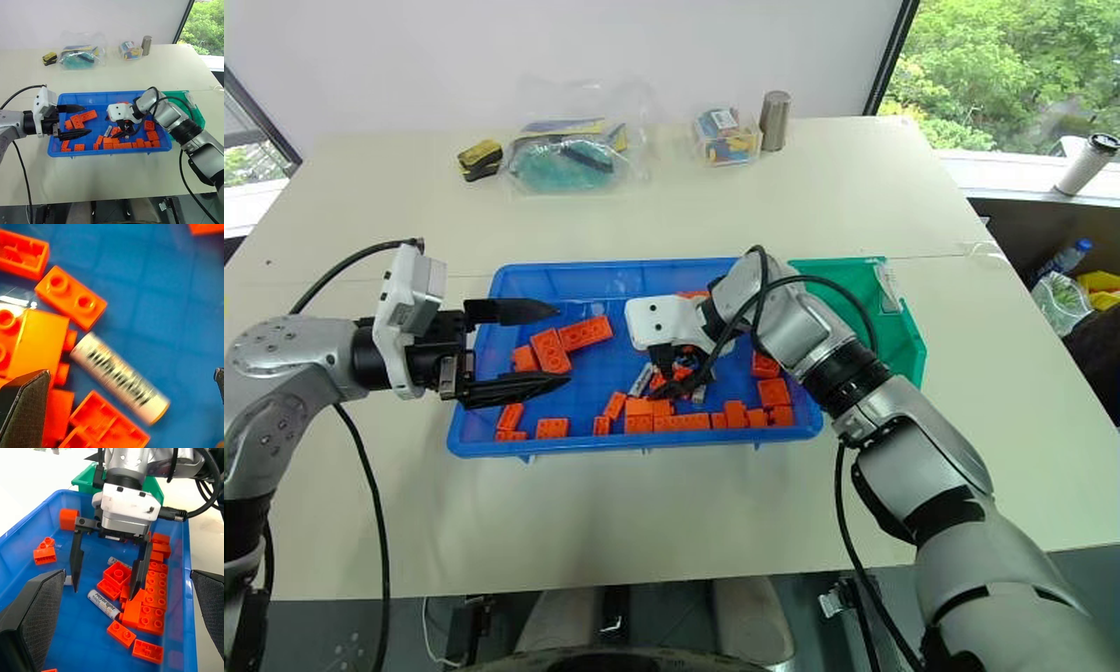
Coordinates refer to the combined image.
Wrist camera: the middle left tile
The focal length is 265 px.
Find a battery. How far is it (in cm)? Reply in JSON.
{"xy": [119, 377], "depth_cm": 11.7}
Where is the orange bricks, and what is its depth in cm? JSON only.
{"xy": [8, 330], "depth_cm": 11.2}
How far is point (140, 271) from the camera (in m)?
0.140
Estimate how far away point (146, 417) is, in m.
0.118
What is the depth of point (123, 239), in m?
0.143
